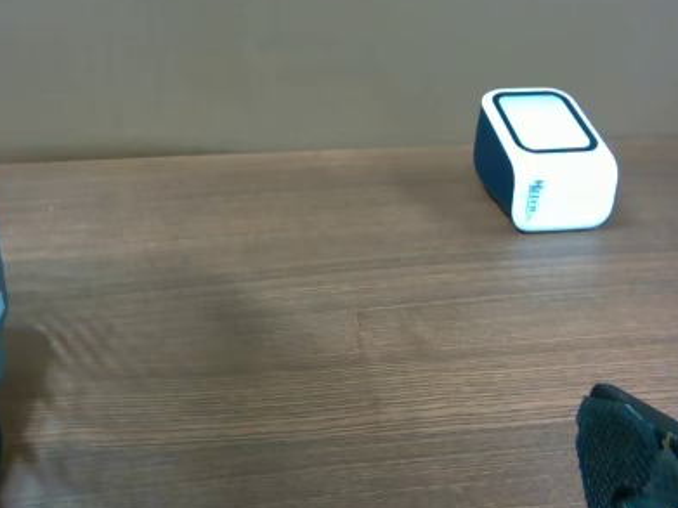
### Horizontally speaking, is the small white box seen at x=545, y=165 right of the tool tip?
Yes.

### How far away along the pointing direction is the small white box from the gripper fingertips, in meters? No need to be exact.
0.35 m.

